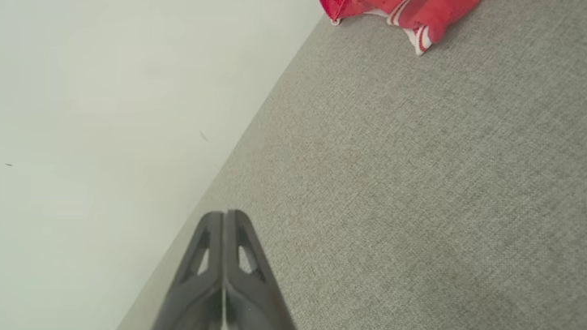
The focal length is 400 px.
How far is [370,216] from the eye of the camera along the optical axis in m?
0.232

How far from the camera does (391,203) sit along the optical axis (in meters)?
0.224

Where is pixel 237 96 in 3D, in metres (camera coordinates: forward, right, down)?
(0.597, -0.085, -0.101)

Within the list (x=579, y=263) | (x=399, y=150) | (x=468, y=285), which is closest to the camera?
(x=579, y=263)

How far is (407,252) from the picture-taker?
0.198 m

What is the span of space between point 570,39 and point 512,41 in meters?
0.028

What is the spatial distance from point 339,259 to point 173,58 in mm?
429

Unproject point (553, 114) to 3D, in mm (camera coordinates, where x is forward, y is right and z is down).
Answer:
(177, 104, -20)

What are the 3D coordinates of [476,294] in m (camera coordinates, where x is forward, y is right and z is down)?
(0.162, 0.072, 0.052)

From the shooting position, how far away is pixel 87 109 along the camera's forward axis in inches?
21.80

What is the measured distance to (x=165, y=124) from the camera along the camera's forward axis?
588mm

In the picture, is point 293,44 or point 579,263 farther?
point 293,44

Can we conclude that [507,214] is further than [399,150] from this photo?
No

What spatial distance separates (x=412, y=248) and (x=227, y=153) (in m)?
0.464

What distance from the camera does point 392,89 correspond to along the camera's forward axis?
0.283 metres

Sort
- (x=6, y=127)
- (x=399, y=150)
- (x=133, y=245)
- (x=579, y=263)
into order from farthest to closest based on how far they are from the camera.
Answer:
(x=133, y=245)
(x=6, y=127)
(x=399, y=150)
(x=579, y=263)

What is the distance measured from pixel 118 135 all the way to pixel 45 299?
360mm

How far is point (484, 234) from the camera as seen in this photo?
17.3cm

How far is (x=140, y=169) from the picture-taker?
606 mm

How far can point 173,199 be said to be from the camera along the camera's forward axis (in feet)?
2.093

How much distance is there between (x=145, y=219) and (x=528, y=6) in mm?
583

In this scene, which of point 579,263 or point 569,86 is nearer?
point 579,263

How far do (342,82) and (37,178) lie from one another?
0.499 metres
